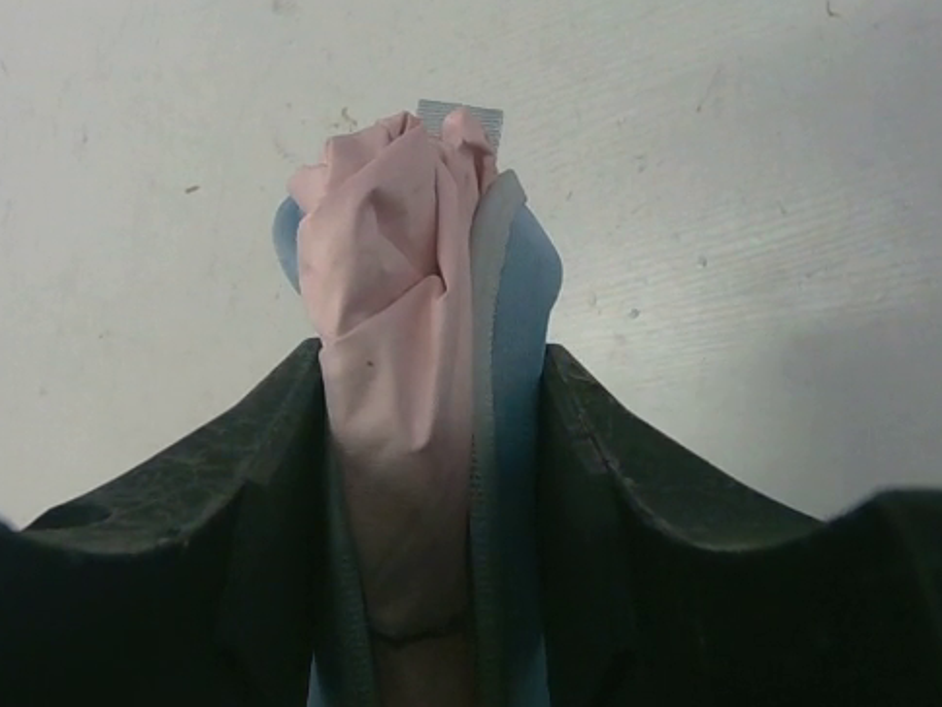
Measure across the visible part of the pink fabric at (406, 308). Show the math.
True size: about 7.1 cm
Edges: (386, 118), (441, 630)
Size in pixels = sqrt((441 - 386)^2 + (630 - 118)^2) = 515 px
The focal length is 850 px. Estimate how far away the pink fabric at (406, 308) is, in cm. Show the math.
Depth = focal length * true size / size in pixels = 850 * 7.1 / 515 = 11.7 cm
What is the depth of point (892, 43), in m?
0.34
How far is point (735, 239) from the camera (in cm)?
36.0
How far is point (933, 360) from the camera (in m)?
0.32
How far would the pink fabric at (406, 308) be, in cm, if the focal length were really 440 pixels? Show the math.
Depth = focal length * true size / size in pixels = 440 * 7.1 / 515 = 6.1 cm
